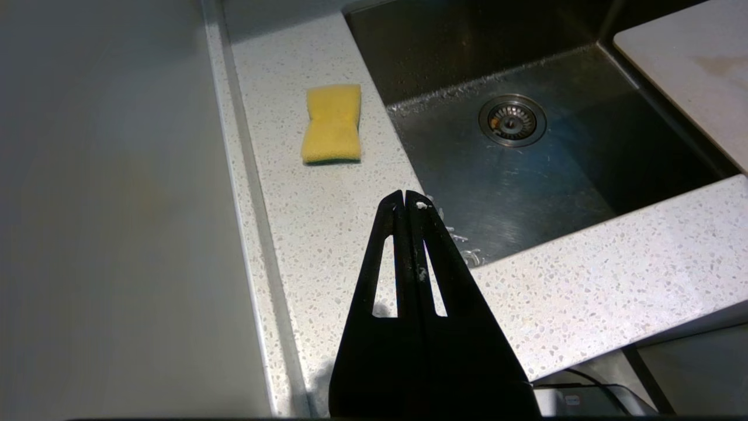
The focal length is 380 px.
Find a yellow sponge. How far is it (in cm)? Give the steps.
Position in the image: (331, 145)
Endpoints: (310, 123), (357, 123)
Size in the image = 357 - 310 = 47 px
Physical size: about 5.2 cm
Distance from the camera = focal length * physical size / size in the image = 380 * 5.2 / 47 = 42.0 cm
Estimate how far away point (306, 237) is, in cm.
36.7
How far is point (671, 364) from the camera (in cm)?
83.5
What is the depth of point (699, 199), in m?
0.354
